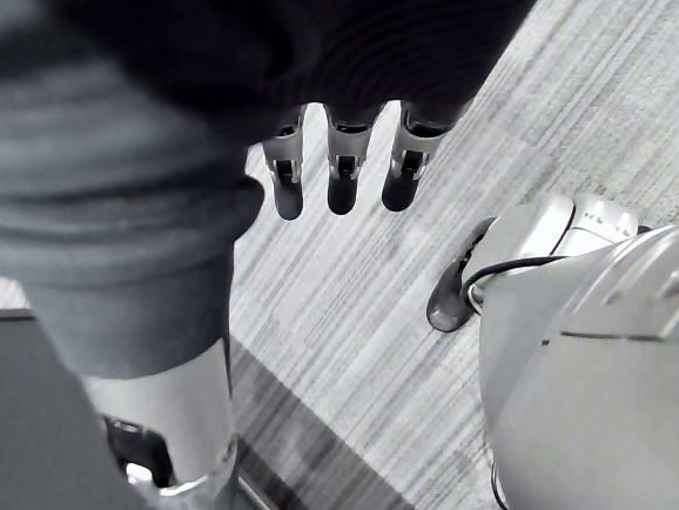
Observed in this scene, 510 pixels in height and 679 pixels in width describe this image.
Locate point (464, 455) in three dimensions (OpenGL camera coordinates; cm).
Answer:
(19.2, -31.0, -55.3)

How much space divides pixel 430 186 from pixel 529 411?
48.3 centimetres

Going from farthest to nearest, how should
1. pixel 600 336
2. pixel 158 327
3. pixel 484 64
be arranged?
1. pixel 600 336
2. pixel 484 64
3. pixel 158 327

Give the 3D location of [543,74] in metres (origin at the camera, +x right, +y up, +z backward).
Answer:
(0.287, 0.255, -0.529)

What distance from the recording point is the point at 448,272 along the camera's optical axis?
55.0 centimetres

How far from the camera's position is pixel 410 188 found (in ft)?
0.55

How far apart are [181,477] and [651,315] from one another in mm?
130

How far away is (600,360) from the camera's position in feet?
0.36

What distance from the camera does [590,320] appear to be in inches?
5.06

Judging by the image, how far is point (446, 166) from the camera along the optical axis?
0.57m

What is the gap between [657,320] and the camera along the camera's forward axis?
100 millimetres

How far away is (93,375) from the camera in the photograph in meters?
0.06

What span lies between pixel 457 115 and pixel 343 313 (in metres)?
0.52

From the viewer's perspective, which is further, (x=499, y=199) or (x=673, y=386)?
(x=499, y=199)

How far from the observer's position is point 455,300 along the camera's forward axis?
0.52 meters

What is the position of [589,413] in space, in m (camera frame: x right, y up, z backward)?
(0.070, -0.045, -0.103)

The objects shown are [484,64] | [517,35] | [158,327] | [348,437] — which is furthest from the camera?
[348,437]

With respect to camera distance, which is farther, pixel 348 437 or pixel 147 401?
pixel 348 437

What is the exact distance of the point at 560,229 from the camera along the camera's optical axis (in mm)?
282

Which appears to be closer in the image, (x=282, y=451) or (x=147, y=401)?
(x=147, y=401)

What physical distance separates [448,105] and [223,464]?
11.0 centimetres

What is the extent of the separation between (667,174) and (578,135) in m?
0.12
